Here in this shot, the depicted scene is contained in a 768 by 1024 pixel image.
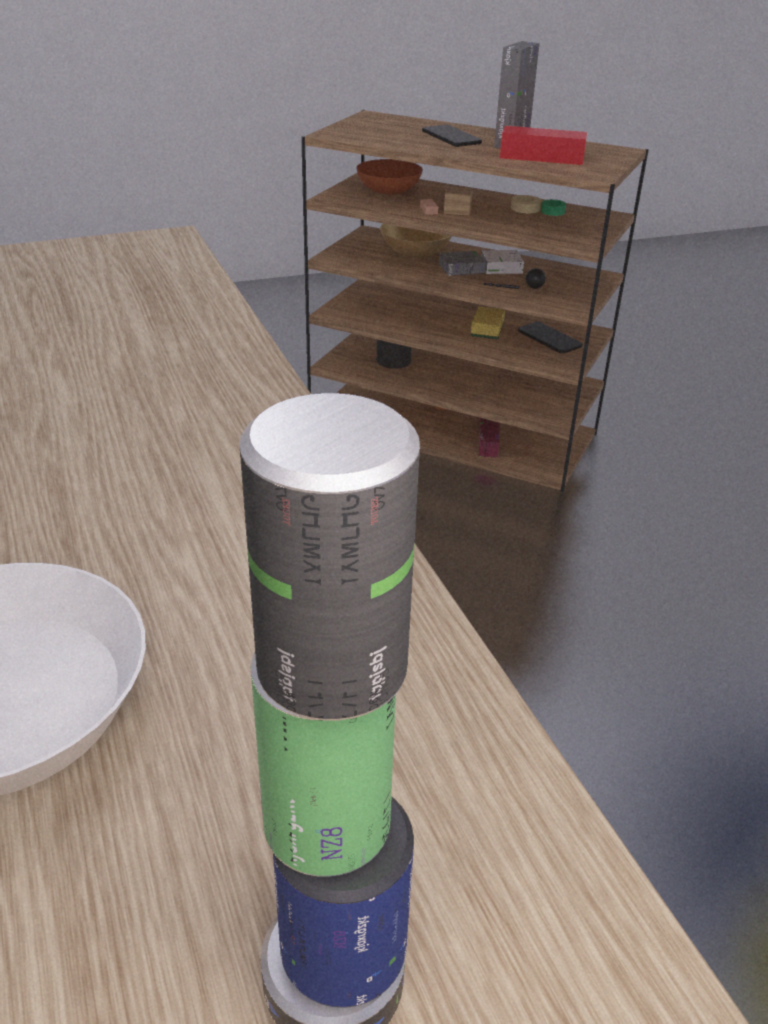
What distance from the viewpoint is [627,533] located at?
198.5cm

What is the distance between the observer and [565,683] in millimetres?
1624

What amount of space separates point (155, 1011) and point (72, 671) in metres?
0.30

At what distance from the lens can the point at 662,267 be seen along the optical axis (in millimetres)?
3257

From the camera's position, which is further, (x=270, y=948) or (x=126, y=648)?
(x=126, y=648)

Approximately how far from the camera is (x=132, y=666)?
737 mm

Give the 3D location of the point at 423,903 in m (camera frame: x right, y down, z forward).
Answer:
(0.026, 0.257, 0.613)

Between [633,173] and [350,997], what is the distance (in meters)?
3.30

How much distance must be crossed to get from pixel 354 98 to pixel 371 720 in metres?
2.80

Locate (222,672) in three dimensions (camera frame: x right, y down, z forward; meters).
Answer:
(-0.134, 0.134, 0.777)

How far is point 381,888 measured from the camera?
464 millimetres

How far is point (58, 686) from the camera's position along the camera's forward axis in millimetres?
755

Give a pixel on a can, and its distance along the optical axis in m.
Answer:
[330, 551], 0.332 m

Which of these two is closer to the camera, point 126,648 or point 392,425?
point 392,425

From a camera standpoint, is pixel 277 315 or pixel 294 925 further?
pixel 277 315

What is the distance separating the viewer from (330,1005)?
1.698 feet

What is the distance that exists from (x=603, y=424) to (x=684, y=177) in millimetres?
1543

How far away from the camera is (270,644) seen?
1.220ft
